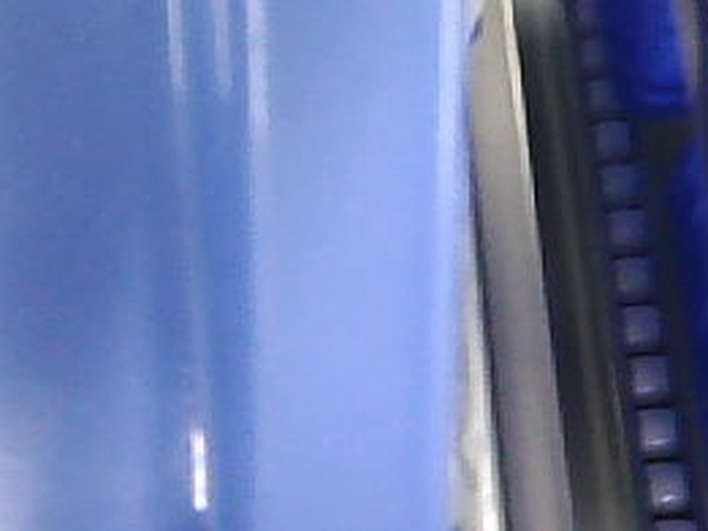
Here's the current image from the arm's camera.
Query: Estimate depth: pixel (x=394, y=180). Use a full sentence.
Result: Pixel (x=394, y=180) appears at a camera distance of 85 mm.
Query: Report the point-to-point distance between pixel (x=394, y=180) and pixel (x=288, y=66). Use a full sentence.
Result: Taking depth into account, pixel (x=394, y=180) and pixel (x=288, y=66) are 10 mm apart.
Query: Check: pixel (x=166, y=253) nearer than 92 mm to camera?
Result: nope
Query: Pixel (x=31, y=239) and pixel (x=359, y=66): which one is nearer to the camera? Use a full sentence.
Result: For pixel (x=31, y=239) versus pixel (x=359, y=66), closer to the camera is pixel (x=359, y=66).
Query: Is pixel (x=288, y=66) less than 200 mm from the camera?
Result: yep
